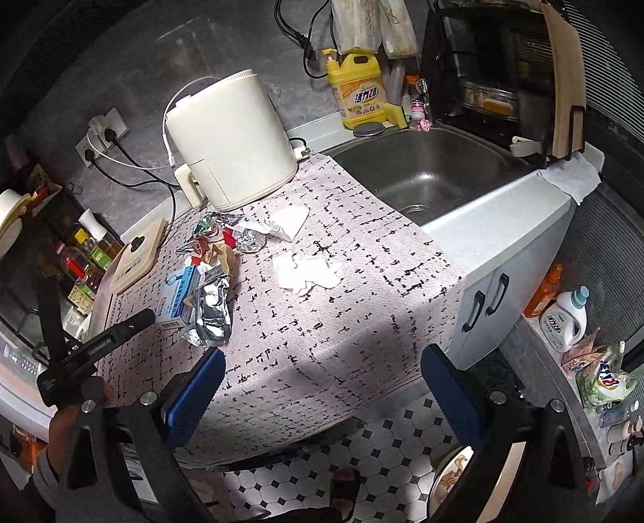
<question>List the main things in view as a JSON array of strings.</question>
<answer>["sink", "white appliance", "yellow jug", "patterned cloth", "crumpled tissue", "foil wrappers", "blue and white box", "bottles", "cutting board", "power outlet", "gripper", "trash bin"]</answer>
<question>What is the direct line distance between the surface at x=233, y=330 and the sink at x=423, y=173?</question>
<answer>592 mm</answer>
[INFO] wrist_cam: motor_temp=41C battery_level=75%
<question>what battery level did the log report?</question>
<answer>The log reported a battery level of 75%.</answer>
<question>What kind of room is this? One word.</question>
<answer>Kitchen</answer>
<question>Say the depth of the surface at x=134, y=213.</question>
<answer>579 mm</answer>
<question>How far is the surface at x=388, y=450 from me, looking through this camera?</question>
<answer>838 mm</answer>
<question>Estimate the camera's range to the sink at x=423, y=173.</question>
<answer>586 mm</answer>
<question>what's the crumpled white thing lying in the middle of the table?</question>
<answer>a crumpled tissue</answer>
